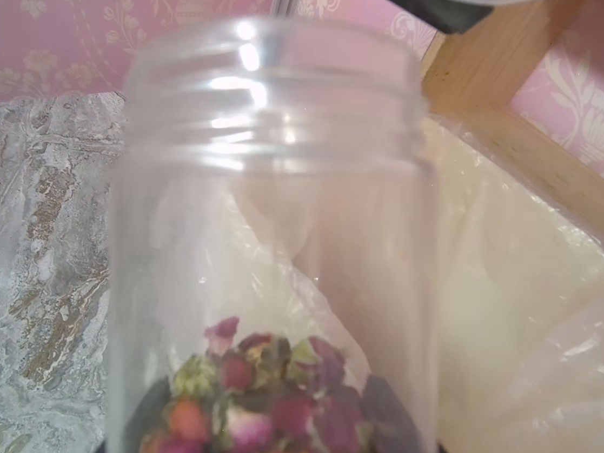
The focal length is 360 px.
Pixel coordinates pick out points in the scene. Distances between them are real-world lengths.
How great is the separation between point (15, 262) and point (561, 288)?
0.494 meters

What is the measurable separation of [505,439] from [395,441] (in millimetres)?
136

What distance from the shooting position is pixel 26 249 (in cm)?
38.7

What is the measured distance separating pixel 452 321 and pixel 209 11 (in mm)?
674

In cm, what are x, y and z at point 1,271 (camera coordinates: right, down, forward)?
(-32.5, 4.5, 36.4)

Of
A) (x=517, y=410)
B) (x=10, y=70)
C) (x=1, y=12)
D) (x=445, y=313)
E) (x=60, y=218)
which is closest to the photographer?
(x=517, y=410)

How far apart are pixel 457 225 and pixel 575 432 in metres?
0.153

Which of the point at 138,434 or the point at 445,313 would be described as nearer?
the point at 138,434

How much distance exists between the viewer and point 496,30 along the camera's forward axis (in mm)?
384

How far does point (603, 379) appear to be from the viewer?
18.3 cm

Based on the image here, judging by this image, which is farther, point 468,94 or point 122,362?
point 468,94

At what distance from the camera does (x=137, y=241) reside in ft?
0.215

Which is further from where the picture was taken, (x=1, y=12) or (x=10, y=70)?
(x=10, y=70)

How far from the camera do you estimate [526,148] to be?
17.40 inches

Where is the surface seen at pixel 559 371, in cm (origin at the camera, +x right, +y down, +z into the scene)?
(12.3, 6.4, 19.7)

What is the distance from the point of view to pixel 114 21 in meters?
0.587

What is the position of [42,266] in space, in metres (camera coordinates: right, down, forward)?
(-0.291, 0.042, 0.382)

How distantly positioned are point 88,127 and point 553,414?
0.612 m

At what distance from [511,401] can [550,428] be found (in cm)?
3.0

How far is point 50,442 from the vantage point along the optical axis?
301 mm

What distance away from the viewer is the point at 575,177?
0.433 meters

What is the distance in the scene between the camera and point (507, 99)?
0.507 metres

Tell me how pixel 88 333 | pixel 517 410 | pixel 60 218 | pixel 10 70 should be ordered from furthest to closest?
1. pixel 10 70
2. pixel 60 218
3. pixel 88 333
4. pixel 517 410
